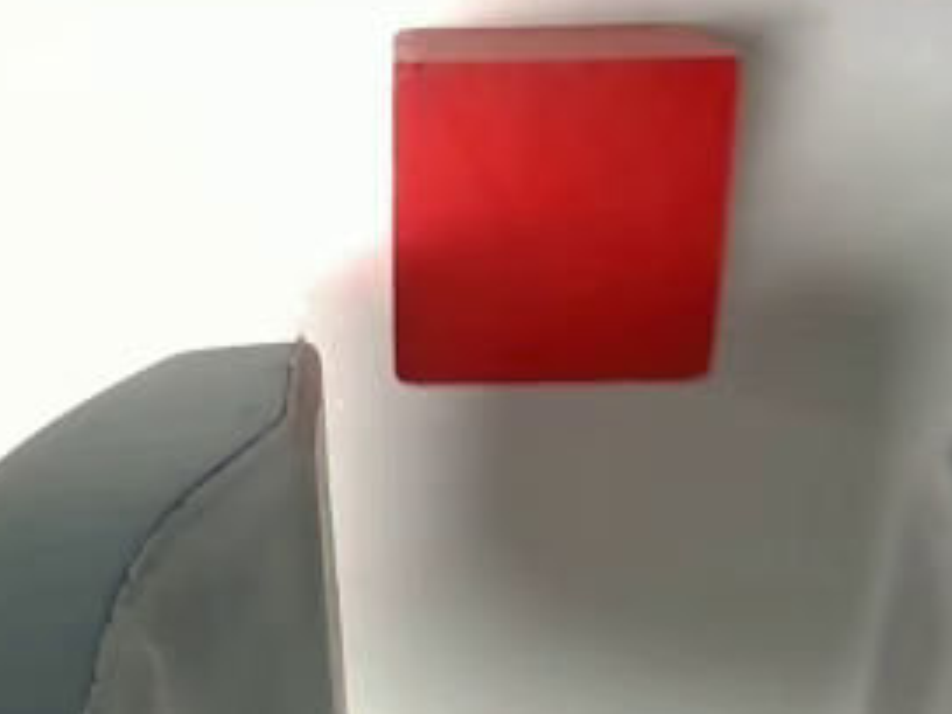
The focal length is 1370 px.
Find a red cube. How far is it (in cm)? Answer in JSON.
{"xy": [561, 152], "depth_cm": 16.0}
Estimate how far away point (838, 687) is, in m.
0.232
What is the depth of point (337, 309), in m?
0.211
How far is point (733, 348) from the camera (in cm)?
21.0
